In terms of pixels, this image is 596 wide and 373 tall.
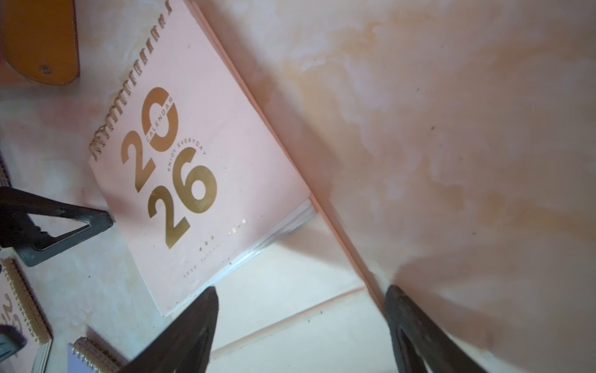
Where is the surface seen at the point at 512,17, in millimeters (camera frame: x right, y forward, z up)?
(74, 72, 53)

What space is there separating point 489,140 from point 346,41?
0.224 ft

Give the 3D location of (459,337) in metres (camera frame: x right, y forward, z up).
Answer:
(0.069, 0.089, -0.062)

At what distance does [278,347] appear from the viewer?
0.128 metres

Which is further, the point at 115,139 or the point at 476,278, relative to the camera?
the point at 115,139

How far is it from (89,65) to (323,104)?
214mm

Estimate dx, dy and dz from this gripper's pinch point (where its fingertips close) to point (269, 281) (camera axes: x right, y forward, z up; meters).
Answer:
(-0.018, 0.030, -0.005)

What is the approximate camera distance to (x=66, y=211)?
0.548 feet

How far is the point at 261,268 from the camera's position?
12.6 centimetres

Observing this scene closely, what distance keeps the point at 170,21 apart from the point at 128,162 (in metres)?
0.101

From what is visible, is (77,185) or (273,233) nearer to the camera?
(273,233)

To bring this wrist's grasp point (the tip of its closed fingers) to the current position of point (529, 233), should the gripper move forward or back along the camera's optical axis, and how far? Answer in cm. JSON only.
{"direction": "back", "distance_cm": 1.9}

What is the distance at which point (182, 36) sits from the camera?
128 millimetres

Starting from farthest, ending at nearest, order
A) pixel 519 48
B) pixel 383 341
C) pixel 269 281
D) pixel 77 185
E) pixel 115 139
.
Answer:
1. pixel 77 185
2. pixel 115 139
3. pixel 269 281
4. pixel 383 341
5. pixel 519 48

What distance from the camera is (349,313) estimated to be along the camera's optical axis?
0.353 ft

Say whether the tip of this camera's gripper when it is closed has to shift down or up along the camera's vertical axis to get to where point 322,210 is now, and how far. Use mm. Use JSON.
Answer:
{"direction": "up", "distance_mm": 37}

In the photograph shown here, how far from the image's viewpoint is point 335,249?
107 millimetres

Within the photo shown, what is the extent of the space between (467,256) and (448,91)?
0.204ft

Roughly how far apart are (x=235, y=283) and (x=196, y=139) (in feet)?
0.293

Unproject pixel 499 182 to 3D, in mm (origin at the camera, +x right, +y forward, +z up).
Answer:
(75, 78, 0)

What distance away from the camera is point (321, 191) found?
0.348ft

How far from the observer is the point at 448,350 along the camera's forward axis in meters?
0.065

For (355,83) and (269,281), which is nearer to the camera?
(355,83)

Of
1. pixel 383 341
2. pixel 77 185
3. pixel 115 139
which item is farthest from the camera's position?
pixel 77 185

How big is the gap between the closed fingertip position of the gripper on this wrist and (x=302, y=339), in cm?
4.3

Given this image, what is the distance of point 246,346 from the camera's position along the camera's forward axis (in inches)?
5.48

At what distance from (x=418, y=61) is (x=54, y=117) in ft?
1.071
